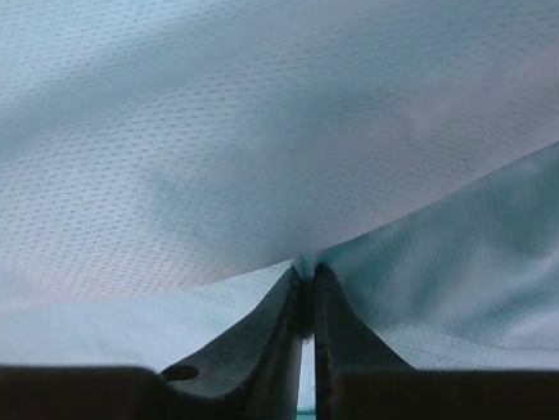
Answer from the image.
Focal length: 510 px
Query: Compare the depth of pixel <186, 126> and pixel <52, 314>. Which is farther?
[A] pixel <186, 126>
[B] pixel <52, 314>
Result: B
Query: Give me the range from the camera to pixel <365, 225>.
[A] 5 in
[B] 9 in
[C] 1 in
[D] 3 in
Result: A
Query: distance camera pixel <476, 59>
(Unit: inches) No need to be exact.
Result: 4 in
Query: Is it pixel <239, 285> or pixel <320, 208> that's closer to the camera?
[A] pixel <239, 285>
[B] pixel <320, 208>
Result: B
Query: Give the depth of pixel <28, 136> relative to the camera.
[A] 5 in
[B] 2 in
[C] 10 in
[D] 22 in
Result: A
Query: What's the 3D distance pixel <239, 285> to pixel <52, 314>?
[A] 2 in
[B] 3 in
Result: B
